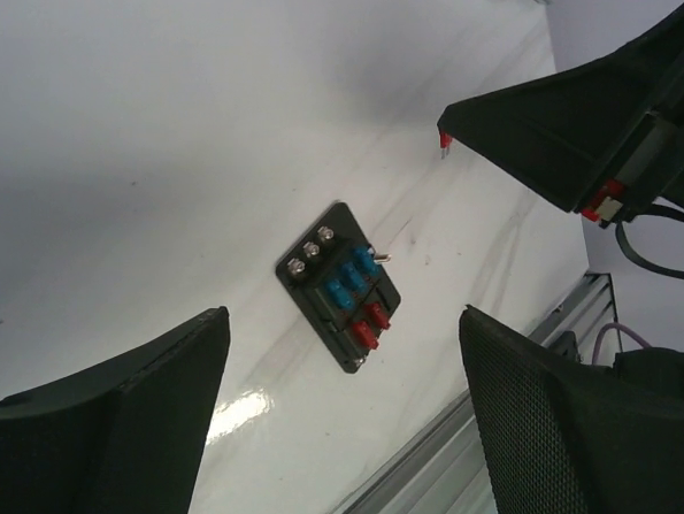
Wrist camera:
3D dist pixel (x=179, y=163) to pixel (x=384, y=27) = 8.2 in
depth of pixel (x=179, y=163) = 8.3 in
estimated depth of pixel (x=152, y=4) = 8.2 in
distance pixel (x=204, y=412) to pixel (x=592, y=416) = 4.1 in
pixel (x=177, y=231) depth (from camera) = 8.2 in
